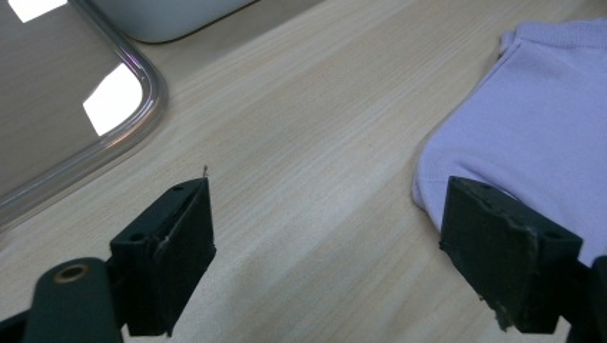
<question>What distance separates the point at column 236, row 265 from the camera (cm)?</question>
<answer>13 cm</answer>
<question>Which lies at the greater depth: the point at column 225, row 242 or the point at column 537, row 162?</question>
<answer>the point at column 537, row 162</answer>
<question>Is it the case that the point at column 132, row 177 lies farther from the camera than the point at column 76, row 73? (Y/N)</question>
<answer>N</answer>
